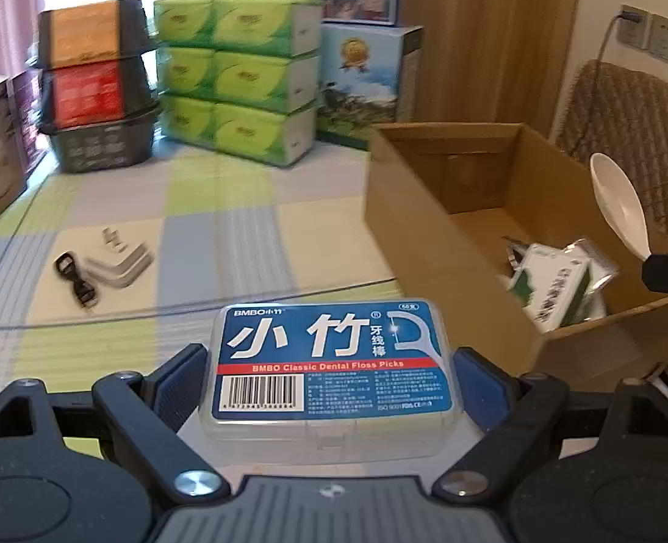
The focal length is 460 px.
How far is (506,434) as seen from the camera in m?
0.075

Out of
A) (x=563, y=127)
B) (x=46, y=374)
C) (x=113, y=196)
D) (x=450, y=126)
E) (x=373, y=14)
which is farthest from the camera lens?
(x=563, y=127)

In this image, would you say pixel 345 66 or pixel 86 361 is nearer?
pixel 86 361

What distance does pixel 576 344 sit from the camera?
10.09 inches

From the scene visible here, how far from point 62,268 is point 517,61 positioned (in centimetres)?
96.4

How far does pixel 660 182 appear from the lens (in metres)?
0.697

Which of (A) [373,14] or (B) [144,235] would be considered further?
(A) [373,14]

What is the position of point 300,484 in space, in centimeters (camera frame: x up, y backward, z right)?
(-3.2, -6.3, -0.5)

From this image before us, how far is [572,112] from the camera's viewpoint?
2.854 feet

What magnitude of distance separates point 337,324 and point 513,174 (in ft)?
1.672

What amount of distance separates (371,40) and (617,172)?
0.504 metres

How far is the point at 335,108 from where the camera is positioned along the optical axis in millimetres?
707

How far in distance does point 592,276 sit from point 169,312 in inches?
16.02

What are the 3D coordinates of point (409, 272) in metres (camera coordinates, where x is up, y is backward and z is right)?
(-0.001, -0.444, 0.074)

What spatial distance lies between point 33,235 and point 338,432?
1.815ft

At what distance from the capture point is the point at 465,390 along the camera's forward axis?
131 millimetres

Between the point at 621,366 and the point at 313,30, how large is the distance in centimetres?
57.1

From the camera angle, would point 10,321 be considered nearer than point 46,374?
No

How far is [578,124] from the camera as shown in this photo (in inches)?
33.94

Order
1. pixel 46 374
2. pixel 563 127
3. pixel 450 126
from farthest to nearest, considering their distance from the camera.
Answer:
1. pixel 563 127
2. pixel 450 126
3. pixel 46 374

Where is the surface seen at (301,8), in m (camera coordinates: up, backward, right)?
(0.351, -0.537, -0.044)

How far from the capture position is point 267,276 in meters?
0.480

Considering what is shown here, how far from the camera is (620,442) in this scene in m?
0.064
